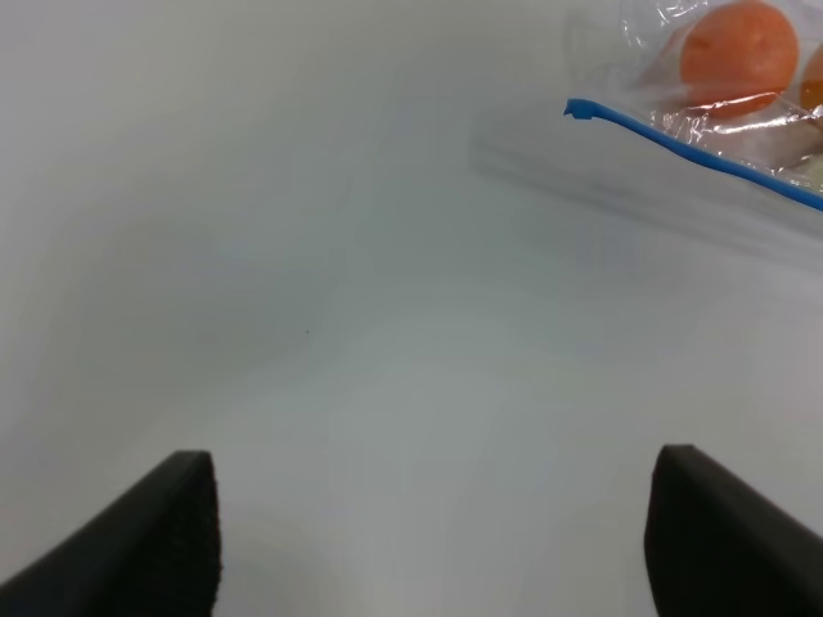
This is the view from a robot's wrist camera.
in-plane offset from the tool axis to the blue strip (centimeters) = 9 right, then 1 up
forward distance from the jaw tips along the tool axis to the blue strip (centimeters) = 36
